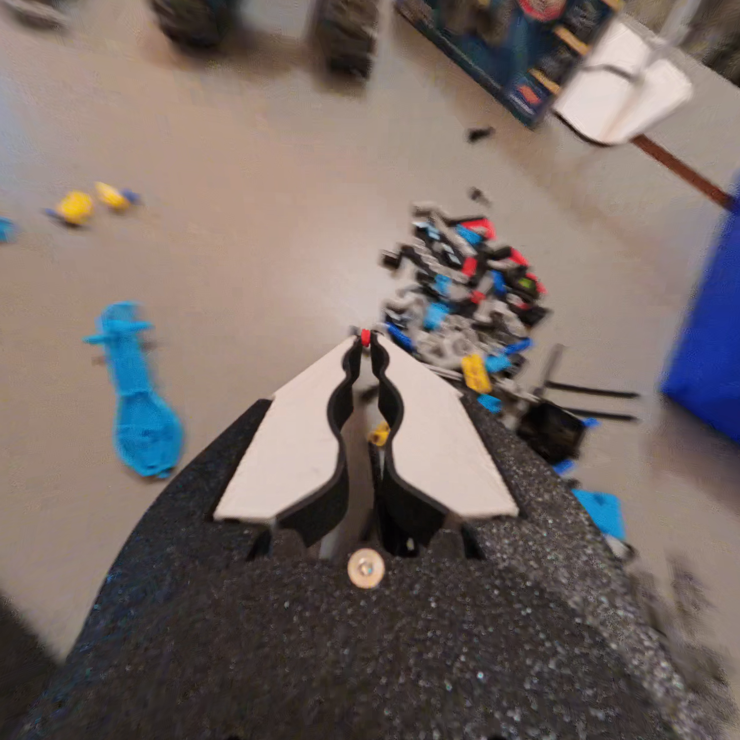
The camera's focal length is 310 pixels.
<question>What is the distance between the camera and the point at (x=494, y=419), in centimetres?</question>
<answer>roughly 9 cm</answer>
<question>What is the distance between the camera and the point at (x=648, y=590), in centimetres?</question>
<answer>roughly 16 cm</answer>
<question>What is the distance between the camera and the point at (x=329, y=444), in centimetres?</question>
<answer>roughly 8 cm</answer>
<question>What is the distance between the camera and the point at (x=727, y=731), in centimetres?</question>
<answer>roughly 15 cm</answer>
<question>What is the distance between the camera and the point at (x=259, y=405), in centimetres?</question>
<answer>roughly 9 cm</answer>
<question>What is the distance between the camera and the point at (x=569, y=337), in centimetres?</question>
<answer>roughly 21 cm</answer>
